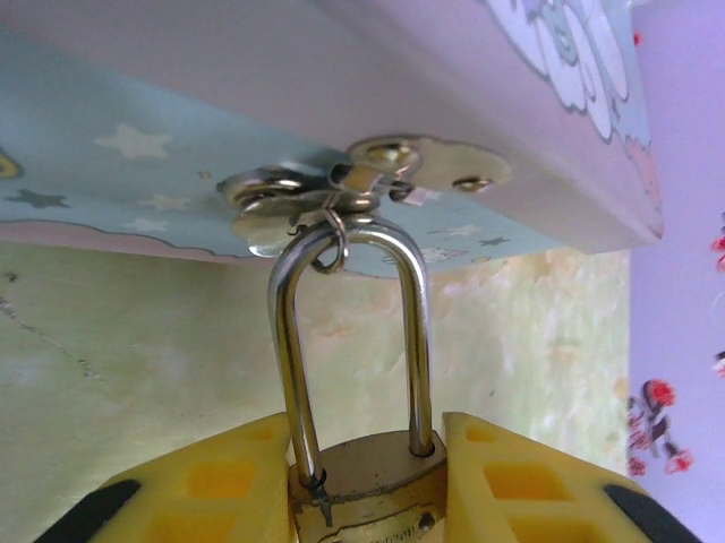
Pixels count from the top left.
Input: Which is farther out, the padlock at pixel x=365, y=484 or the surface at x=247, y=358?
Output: surface at x=247, y=358
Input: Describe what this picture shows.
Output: A yellow gripper is around the body of a brass padlock that hangs from the metal clasp of a pastel box decorated with stars, with a mottled green surface and a lilac floral background behind it.
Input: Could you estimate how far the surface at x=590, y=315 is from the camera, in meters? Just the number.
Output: 0.378
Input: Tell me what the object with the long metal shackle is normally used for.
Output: locking things shut
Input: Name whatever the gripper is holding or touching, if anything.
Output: a brass padlock
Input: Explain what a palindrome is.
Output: A palindrome is a word or phrase that reads the same forwards and backwards.
